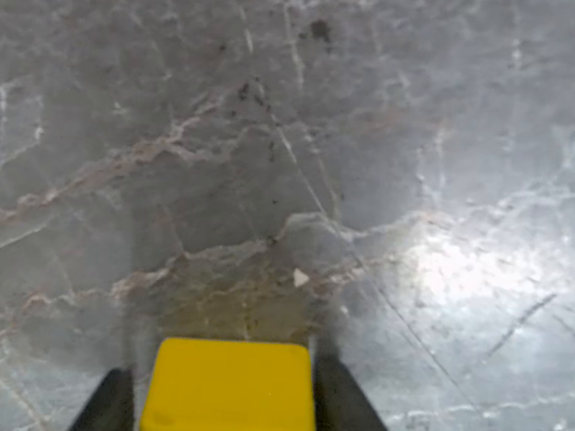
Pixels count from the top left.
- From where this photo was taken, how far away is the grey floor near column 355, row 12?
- I'd say 6.9 centimetres.
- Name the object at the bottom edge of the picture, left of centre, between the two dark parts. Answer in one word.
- Block
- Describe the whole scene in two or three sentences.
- A bright yellow block-like object sits at the bottom edge of the view, with dark gripper-like parts on either side of it. Behind it is a grey, stone-like surface crossed by pale and brownish veins, with a bright patch of reflected light on the right.
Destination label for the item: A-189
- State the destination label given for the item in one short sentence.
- The destination label is A-189.
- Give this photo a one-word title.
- Grasp
